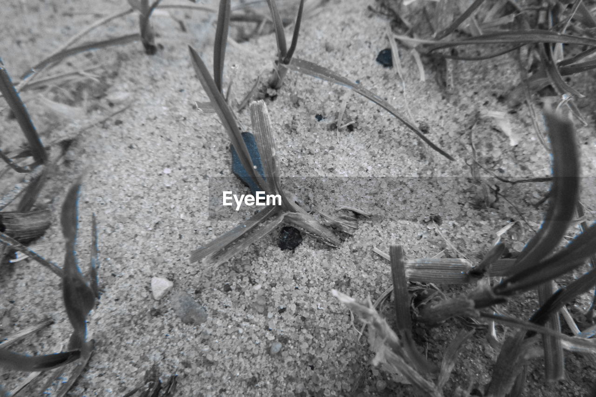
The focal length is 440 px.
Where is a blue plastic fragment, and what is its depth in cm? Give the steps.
Location: (255, 159)
Edges: (246, 132), (253, 193)
Apparent size = sqrt((253 - 246)**2 + (193 - 132)**2) = 61 px
Real size ~ 1.4 cm
Distance = focal length * real size / apparent size = 440 * 1.4 / 61 = 10.1 cm
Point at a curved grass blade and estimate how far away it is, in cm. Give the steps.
Location: (360, 90)
Edges: (294, 57), (453, 158)
Apparent size = sqrt((453 - 294)**2 + (158 - 57)**2) = 188 px
Real size ~ 4.4 cm
Distance = focal length * real size / apparent size = 440 * 4.4 / 188 = 10.3 cm
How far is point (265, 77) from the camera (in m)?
0.115
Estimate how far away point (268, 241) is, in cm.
9.7
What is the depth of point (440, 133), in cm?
10.9
